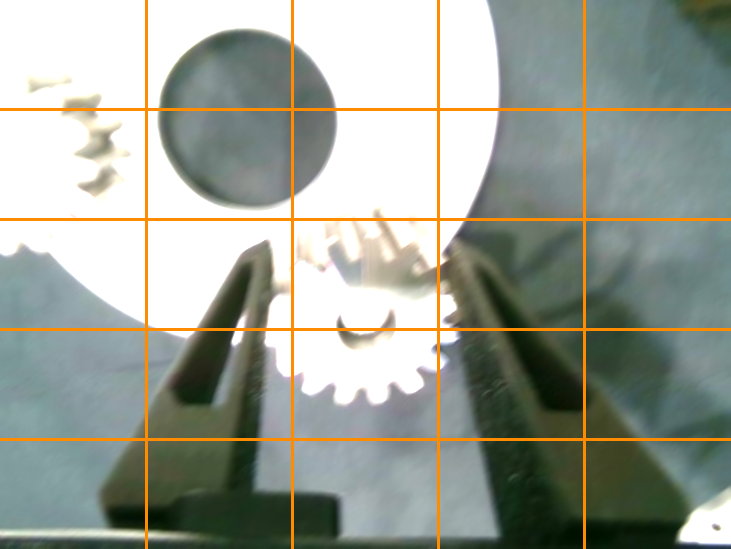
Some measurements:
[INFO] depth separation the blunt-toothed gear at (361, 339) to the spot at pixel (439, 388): 6.7 centimeters
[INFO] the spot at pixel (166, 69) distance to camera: 12.6 centimeters
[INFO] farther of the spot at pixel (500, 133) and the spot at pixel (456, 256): the spot at pixel (500, 133)
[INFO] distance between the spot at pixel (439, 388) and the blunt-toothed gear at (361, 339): 7.8 centimeters
